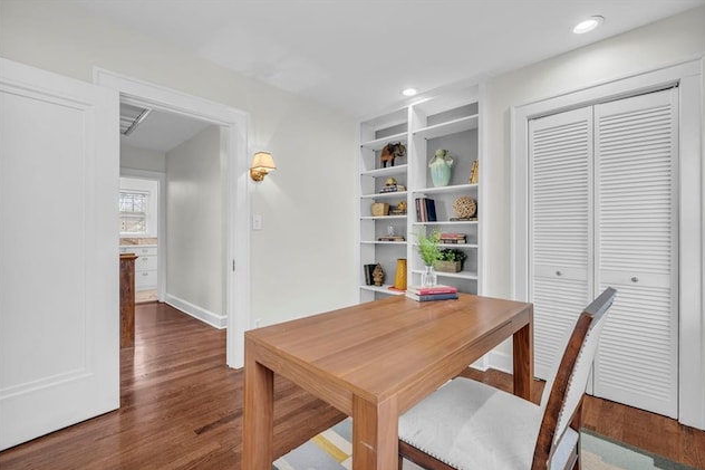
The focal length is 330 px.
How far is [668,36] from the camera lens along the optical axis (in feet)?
6.62

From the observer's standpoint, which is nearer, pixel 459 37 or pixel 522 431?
pixel 522 431

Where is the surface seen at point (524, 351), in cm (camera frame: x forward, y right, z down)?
(171, 89, 60)

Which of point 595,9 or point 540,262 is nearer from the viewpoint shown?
point 595,9

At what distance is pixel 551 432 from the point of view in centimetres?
86

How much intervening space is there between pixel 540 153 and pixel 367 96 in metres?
1.64

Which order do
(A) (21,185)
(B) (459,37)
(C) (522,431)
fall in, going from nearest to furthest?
1. (C) (522,431)
2. (A) (21,185)
3. (B) (459,37)

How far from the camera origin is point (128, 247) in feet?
20.8

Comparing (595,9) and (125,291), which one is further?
(125,291)

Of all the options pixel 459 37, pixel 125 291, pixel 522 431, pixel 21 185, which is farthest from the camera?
pixel 125 291

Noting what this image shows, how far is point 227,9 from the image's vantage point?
1.98m

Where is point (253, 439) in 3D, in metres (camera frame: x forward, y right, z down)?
(1.20, -0.36, 0.74)

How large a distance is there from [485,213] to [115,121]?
2.76 m

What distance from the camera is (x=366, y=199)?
12.8 feet

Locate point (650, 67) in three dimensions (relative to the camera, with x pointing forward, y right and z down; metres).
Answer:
(2.05, 1.86, -1.04)

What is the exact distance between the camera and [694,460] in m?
1.64

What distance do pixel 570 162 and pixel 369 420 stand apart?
245 centimetres

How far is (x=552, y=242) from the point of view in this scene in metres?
2.50

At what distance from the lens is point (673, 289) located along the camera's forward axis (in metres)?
2.01

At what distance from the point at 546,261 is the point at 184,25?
3.02 m

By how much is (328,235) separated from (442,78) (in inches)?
71.7

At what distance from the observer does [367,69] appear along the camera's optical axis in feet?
8.91

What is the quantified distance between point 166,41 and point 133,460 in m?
2.57
